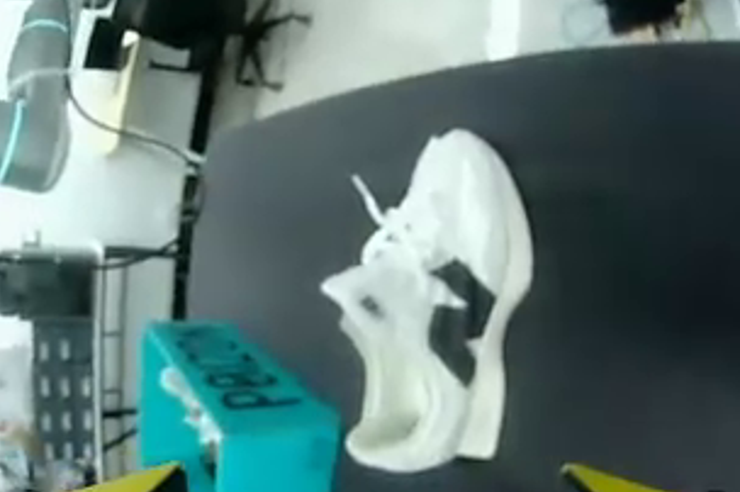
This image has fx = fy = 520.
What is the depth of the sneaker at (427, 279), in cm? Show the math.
Actual size ≈ 27.7 cm
Edge pixels: (390, 467), (456, 133)
Size in pixels = √((456 − 390)² + (467 − 133)²) = 340 px
Distance from the camera = focal length × actual size / size in pixels = 520 × 27.7 / 340 = 42.4 cm
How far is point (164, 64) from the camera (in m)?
2.410
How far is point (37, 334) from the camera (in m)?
2.387
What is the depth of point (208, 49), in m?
2.314
